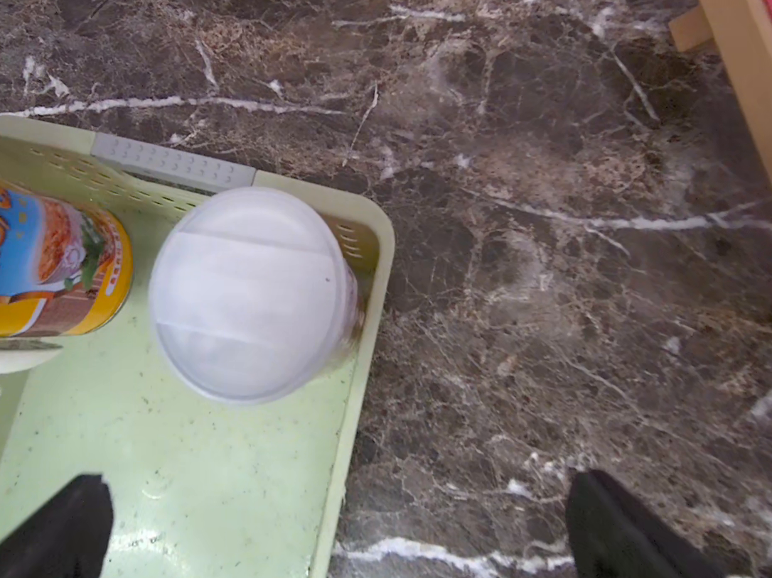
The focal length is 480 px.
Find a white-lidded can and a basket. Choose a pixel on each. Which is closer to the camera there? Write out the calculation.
White-lidded can: at (254, 298), depth: about 15.3 cm
Basket: at (226, 479), depth: about 25.9 cm
Compare the depths: 15.3 < 25.9
Closer to the camera: white-lidded can
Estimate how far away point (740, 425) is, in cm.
23.4
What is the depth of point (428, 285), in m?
0.27
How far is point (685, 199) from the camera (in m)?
0.26
